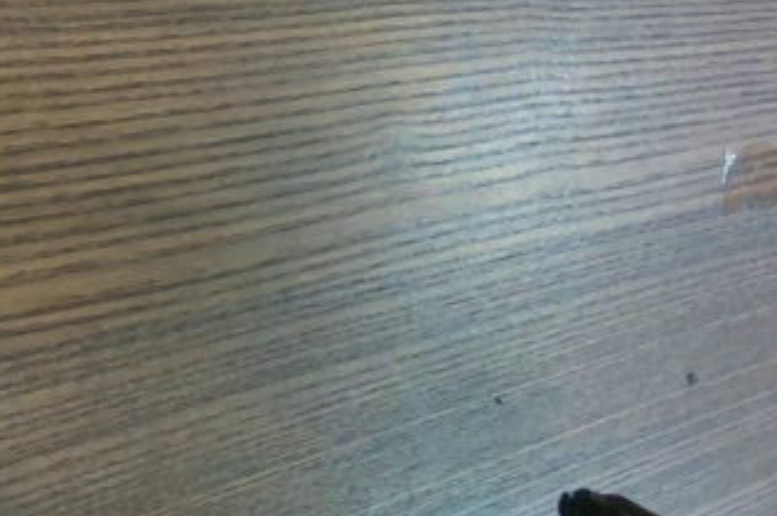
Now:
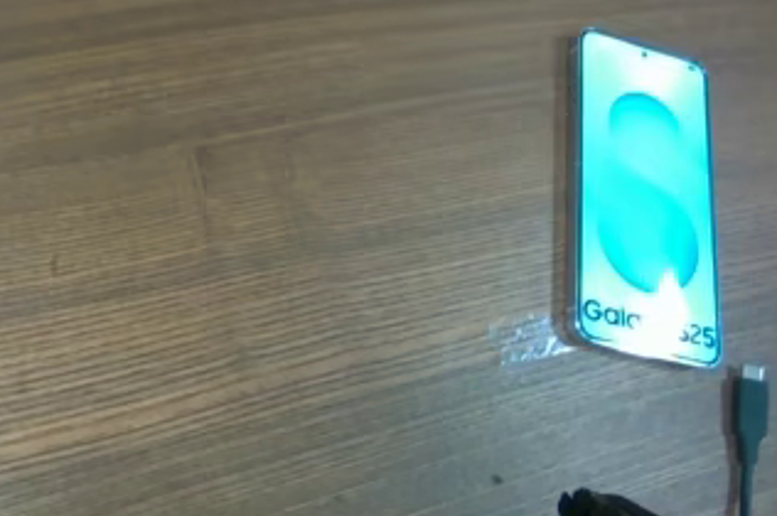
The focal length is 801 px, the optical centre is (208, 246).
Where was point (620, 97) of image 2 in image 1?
out of view
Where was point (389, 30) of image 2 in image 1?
out of view
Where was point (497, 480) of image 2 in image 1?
[691, 379]
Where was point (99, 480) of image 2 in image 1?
[143, 363]
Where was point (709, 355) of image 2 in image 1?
out of view
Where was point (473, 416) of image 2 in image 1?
[682, 287]
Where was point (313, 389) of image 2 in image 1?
[490, 228]
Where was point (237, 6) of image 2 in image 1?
out of view
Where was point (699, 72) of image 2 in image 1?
out of view
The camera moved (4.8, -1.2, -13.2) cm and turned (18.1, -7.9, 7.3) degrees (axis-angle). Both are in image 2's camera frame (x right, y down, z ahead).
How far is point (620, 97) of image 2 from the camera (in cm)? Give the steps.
Match in image 1: out of view, so can't triangulate
Depth ~ 35.4 cm
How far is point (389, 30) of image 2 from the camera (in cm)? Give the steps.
Match in image 1: out of view, so can't triangulate
Depth ~ 34.1 cm
